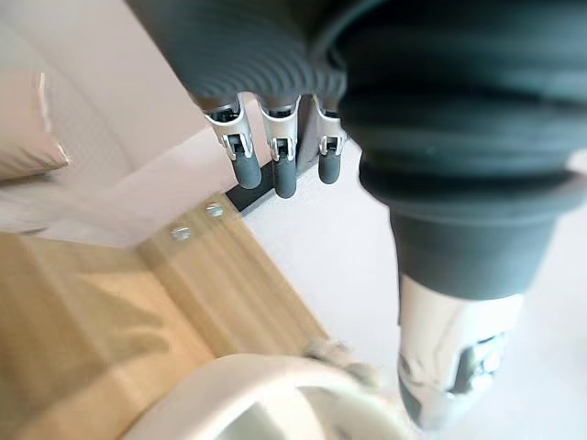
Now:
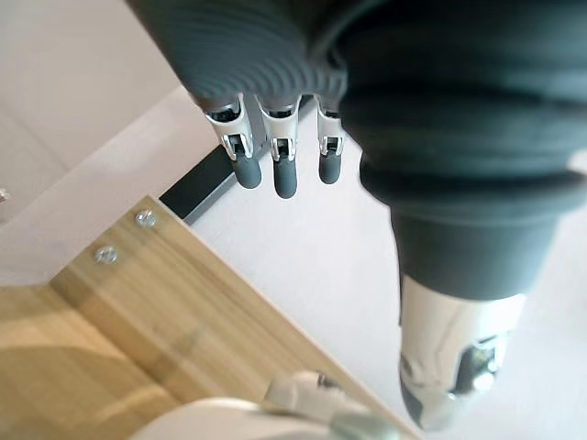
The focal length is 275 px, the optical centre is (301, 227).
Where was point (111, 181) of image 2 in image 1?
[186, 174]
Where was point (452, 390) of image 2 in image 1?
on the gripper
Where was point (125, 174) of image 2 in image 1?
[197, 170]
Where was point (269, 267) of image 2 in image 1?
[297, 263]
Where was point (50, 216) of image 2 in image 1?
[139, 195]
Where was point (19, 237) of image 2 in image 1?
[114, 208]
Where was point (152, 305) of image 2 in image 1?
[208, 277]
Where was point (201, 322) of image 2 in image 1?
[242, 297]
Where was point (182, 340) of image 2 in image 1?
[227, 308]
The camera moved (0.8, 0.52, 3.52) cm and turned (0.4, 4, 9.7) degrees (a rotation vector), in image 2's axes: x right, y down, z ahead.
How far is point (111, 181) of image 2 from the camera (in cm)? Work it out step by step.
Same point in image 1: (186, 174)
Lens distortion: small
With the camera's turn undone = (186, 174) rotated by (-0.4, -4, -9.7) degrees = (155, 197)
Shift in x = 155 - 111 = 44 px
Pixels from centre = 155 - 301 = -146 px
Depth = (focal length * move right - pixels from centre * move ahead) / shift = (275 * 0.8 - (-146) * 3.52) / 44 = (220 - (-513.92)) / 44 = 733.92 / 44 = 16.7 cm
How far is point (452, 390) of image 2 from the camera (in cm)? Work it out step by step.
Same point in image 1: it moves with the camera, so can't triangulate
Depth ~ 8.4 cm
